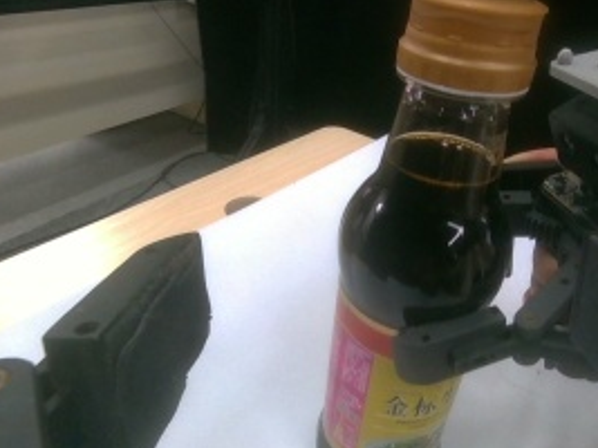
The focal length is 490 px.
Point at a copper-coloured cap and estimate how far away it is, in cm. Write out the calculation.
Location: (473, 30)
Edge pixels: (406, 27), (534, 50)
Size in the image = √((534 − 406)² + (50 − 27)²) = 130 px
Real size ≈ 3.7 cm
Distance = focal length × real size / size in the image = 490 × 3.7 / 130 = 13.9 cm
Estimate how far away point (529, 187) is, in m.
0.220
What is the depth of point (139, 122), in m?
2.161
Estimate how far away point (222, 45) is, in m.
1.514
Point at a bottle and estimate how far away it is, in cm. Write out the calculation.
Location: (426, 240)
Edge pixels: (340, 230), (509, 254)
Size in the image = √((509 − 340)² + (254 − 230)²) = 171 px
Real size ≈ 6.1 cm
Distance = focal length × real size / size in the image = 490 × 6.1 / 171 = 17.5 cm
